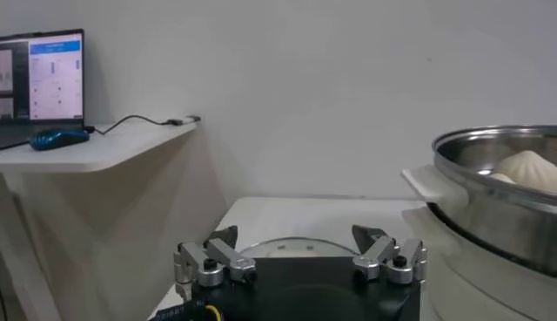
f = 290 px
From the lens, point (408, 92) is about 25.2 inches away.
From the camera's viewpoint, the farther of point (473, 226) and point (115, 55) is point (115, 55).
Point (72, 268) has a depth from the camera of 41.6 inches.
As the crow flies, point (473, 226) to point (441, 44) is 18.4 inches.
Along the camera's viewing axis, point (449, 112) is 25.0 inches out.
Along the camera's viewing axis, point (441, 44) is 23.6 inches out.
